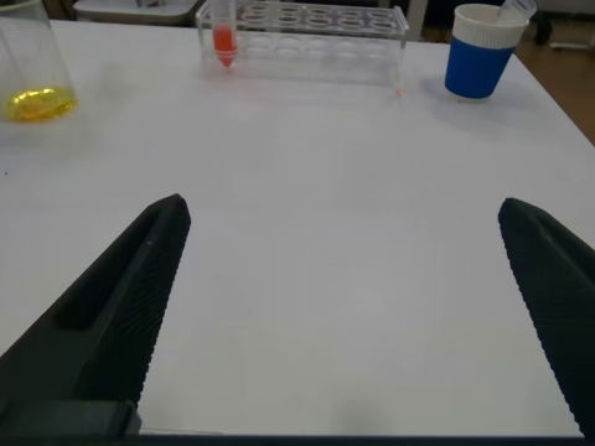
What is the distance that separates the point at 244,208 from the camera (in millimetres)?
332

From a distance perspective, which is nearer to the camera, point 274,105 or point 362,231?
point 362,231

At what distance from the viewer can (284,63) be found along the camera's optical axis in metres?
0.51

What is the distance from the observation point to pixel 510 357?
239mm

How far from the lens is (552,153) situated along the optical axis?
1.301ft

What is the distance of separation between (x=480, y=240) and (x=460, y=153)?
12.3 cm

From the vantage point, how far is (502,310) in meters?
0.26

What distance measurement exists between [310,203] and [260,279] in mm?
88

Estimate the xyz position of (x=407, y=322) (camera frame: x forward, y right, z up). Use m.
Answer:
(0.256, 0.071, -0.064)

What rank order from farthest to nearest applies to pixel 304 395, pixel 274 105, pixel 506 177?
pixel 274 105, pixel 506 177, pixel 304 395

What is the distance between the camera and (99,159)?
379mm

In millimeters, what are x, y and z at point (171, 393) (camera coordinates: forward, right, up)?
(223, -69, -94)

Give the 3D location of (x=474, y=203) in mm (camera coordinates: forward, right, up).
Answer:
(341, 153, 17)

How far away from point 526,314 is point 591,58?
10.221ft

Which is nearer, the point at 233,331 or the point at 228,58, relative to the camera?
the point at 233,331

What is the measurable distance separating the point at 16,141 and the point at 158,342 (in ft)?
0.93

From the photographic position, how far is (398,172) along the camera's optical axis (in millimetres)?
371

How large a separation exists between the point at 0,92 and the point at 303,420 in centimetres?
41.5

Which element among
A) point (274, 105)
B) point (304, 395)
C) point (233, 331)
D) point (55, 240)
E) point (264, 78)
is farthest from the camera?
point (264, 78)

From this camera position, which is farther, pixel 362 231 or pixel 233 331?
pixel 362 231

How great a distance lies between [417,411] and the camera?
21.6 cm

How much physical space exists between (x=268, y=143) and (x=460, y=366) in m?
0.27

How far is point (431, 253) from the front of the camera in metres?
0.30
